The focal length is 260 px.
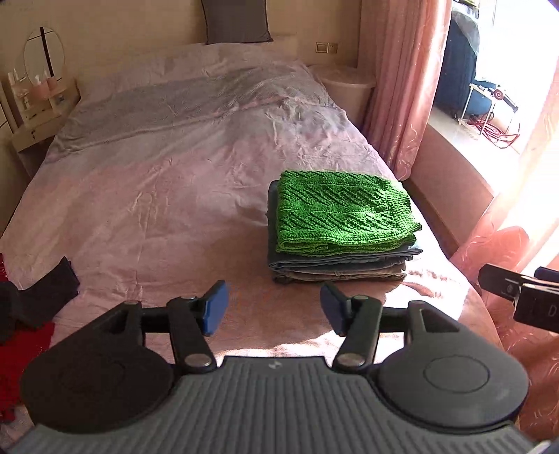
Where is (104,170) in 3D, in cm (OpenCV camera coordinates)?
(-62.1, -19.4, 79.3)

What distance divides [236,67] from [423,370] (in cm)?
138.2

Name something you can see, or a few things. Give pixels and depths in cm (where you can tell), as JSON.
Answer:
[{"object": "folded green knit sweater", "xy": [340, 213], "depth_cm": 50.2}, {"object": "red garment", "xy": [21, 356]}, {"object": "round nightstand", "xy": [347, 87], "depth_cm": 138.0}, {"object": "mirror", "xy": [36, 53]}, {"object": "grey pillow", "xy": [236, 21], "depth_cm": 122.1}, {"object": "bed", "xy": [167, 195], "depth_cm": 70.4}]

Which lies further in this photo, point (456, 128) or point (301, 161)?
point (456, 128)

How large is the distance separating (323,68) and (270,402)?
1.90 metres

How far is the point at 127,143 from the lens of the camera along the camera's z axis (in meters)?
0.91

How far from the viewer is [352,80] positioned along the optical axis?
141.9 centimetres

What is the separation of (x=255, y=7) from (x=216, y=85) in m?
0.70

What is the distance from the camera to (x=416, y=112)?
44.94 inches

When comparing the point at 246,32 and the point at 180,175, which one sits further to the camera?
the point at 246,32

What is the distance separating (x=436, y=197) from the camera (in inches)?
50.56

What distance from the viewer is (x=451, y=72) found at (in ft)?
3.57

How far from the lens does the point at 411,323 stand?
0.245 feet

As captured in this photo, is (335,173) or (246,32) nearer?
(335,173)

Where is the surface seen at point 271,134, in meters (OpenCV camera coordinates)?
(-0.011, -0.315, 0.885)

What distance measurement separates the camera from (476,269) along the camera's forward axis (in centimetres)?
94.7

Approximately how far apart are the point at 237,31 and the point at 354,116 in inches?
36.66

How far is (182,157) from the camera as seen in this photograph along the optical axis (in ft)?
2.71
